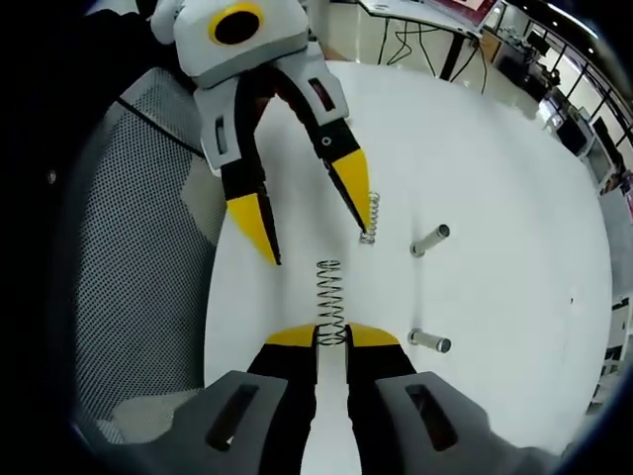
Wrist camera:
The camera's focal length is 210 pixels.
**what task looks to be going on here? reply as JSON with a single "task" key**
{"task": "handling coil springs near two upright metal pegs"}

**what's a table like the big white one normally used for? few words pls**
Holding things to work on

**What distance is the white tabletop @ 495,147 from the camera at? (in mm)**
The white tabletop @ 495,147 sits about 257mm away.

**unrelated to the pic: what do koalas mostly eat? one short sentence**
Koalas mostly eat eucalyptus leaves.

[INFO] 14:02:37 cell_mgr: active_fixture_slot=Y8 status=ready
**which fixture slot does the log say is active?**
Slot Y8

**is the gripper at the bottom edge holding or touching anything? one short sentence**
It has a metal coil spring between its yellow fingertips.

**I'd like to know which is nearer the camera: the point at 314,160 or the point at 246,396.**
The nearer one is the point at 246,396.

